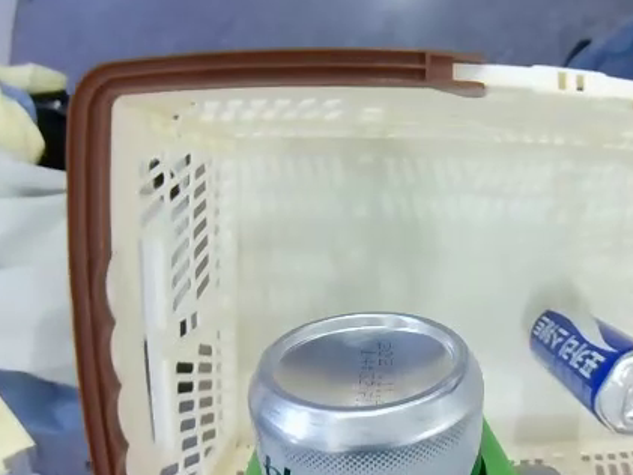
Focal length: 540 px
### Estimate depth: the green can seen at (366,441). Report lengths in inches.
about 3.6 in

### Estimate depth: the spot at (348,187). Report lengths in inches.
about 15.3 in

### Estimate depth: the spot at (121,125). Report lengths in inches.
about 8.5 in

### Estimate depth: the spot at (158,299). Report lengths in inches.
about 10.5 in

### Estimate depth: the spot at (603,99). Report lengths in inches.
about 7.7 in

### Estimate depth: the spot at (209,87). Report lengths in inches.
about 8.1 in

